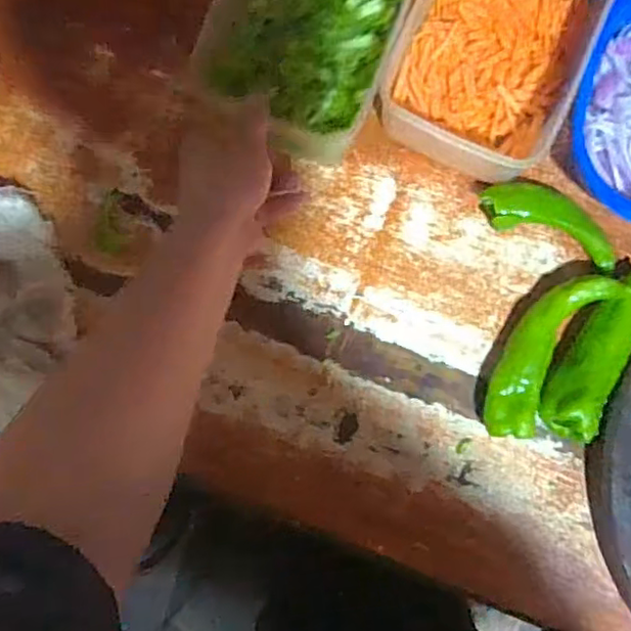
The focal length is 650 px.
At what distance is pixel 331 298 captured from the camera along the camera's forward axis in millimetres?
562

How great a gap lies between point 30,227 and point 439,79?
37.2 cm

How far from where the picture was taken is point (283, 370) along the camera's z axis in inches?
21.46

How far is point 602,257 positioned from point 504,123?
0.145 m

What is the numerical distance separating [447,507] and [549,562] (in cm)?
9.3

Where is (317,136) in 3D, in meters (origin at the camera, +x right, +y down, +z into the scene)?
(0.002, -0.149, 0.537)

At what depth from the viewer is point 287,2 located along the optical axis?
55.3 cm

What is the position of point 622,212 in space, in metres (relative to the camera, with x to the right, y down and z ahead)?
(0.252, -0.085, 0.515)

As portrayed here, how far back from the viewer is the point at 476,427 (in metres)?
0.541

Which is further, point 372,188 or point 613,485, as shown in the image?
point 372,188

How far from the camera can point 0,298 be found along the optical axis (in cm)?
53.6

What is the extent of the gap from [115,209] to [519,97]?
366 mm

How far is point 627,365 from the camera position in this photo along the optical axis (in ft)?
1.693

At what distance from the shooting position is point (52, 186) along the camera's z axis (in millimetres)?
571

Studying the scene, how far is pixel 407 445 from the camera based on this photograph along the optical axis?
54.5 centimetres

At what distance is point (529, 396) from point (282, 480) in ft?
0.684

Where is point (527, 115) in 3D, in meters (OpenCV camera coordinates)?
(0.187, -0.177, 0.556)

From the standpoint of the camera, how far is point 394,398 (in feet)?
1.803

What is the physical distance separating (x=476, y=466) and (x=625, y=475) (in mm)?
116
